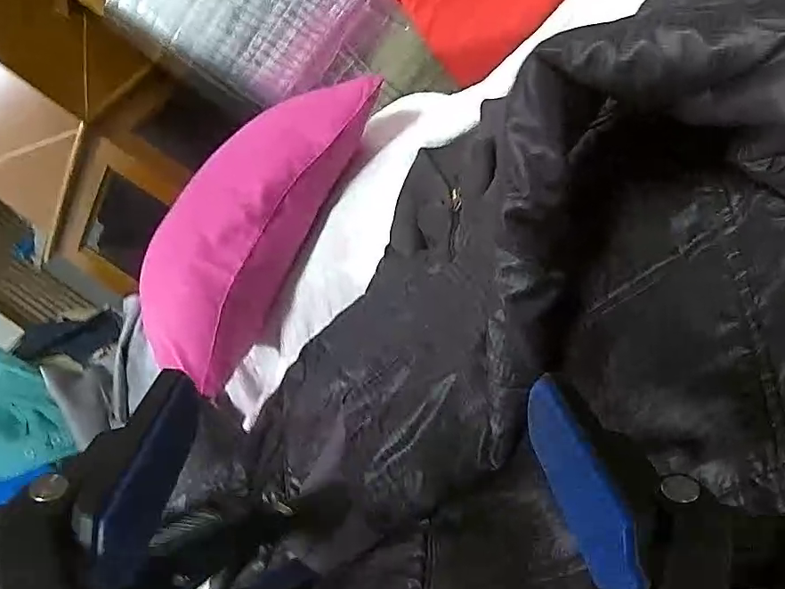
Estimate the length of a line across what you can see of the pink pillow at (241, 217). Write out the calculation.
True span ≈ 33.9 cm
Opposite edges: (162, 367), (309, 91)
Apparent span = √((309 − 162)² + (367 − 91)²) = 313 px
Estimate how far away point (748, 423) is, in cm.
12.5
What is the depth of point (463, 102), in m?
0.580
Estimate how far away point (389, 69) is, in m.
0.988
